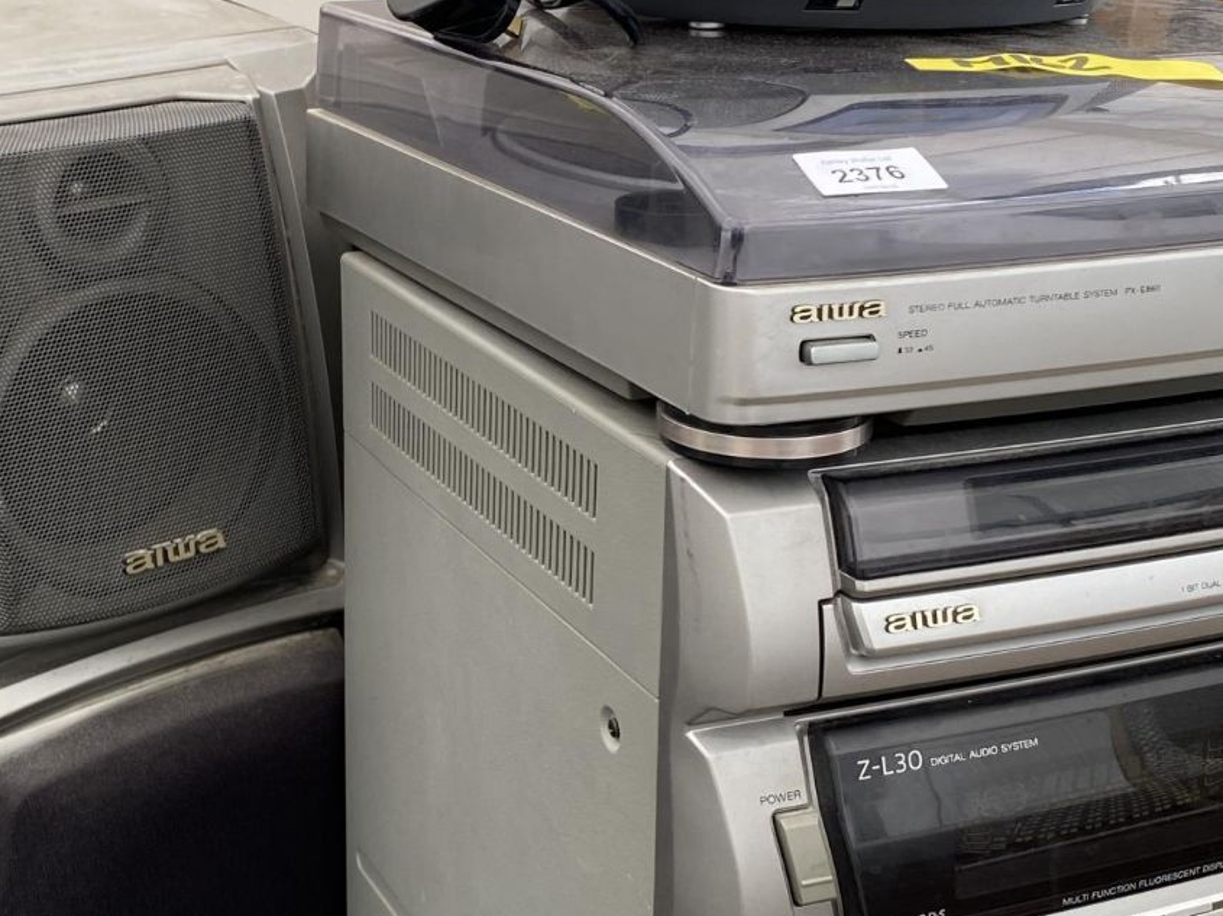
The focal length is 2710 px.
Depth reading at the boombox speaker grille at (120, 361)? Answer in a sentence.
The boombox speaker grille at (120, 361) sits 1183 millimeters from the camera.
